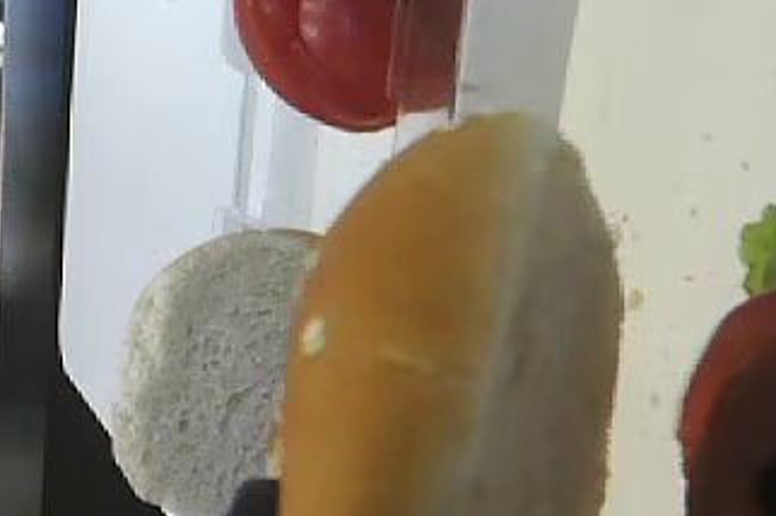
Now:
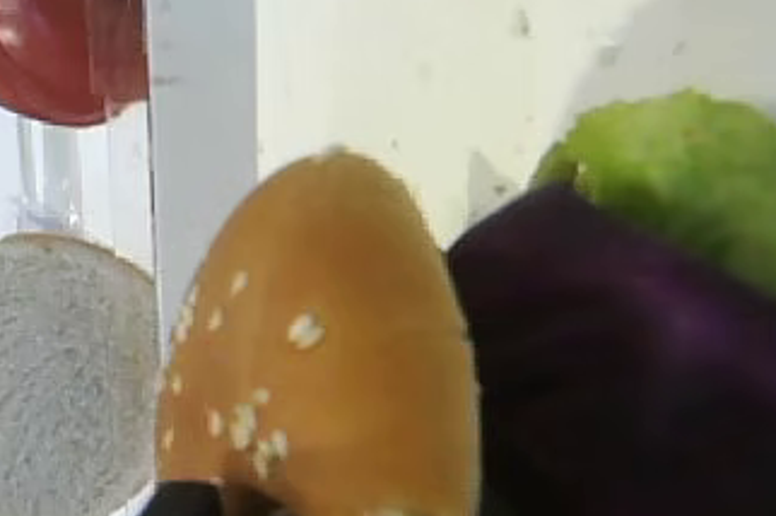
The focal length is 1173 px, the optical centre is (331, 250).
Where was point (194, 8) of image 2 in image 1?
[513, 20]
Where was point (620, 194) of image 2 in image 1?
out of view
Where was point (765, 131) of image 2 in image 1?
out of view
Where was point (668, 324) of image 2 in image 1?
out of view
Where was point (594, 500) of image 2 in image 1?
out of view
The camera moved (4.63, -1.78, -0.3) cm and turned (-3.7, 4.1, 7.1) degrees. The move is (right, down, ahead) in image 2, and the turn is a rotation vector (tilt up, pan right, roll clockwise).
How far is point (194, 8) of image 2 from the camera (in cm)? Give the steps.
Same point in image 1: (513, 20)
Lens distortion: small
Corrected for the turn = (513, 20) rotated by (3.7, -4.1, -7.1) degrees = (396, -73)
Disparity in x = 396 - 194 = 202 px
Pixels from centre = 396 - 331 = 65 px
Depth = (focal length · move right - pixels from centre · move ahead) / disparity = (1173 · 4.63 - 65 · (-0.3)) / 202 = (5430.99 - (-19.5)) / 202 = 5450.49 / 202 = 27.0 cm
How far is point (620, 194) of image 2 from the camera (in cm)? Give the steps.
Same point in image 1: out of view, so can't triangulate
Depth by eye ≈ 15.0 cm
